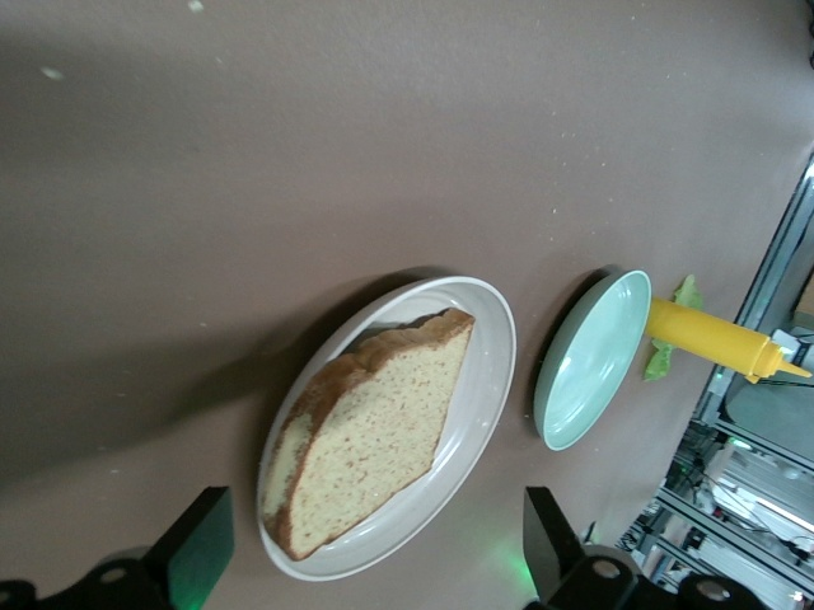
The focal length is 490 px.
The tan bread slice lies ahead of the gripper tips, along the gripper axis, by 7 centimeters.
The arm's lateral step to align the jaws with the blue plate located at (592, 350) is 21 centimeters to the right.
The tan bread slice lies to the gripper's left.
